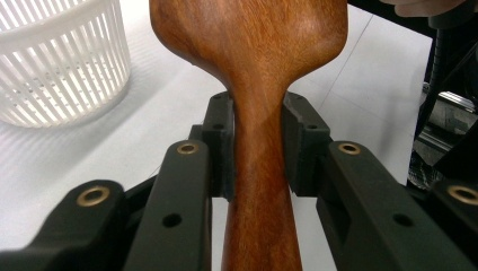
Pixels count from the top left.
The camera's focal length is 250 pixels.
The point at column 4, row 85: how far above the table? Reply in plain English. It's 0.055 metres up.
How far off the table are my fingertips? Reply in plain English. I'd estimate 0.110 metres.
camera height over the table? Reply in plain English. The camera is at 0.194 metres.
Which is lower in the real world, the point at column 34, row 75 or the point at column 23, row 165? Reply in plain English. It's the point at column 23, row 165.
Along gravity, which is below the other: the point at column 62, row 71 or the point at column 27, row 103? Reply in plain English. The point at column 27, row 103 is lower.
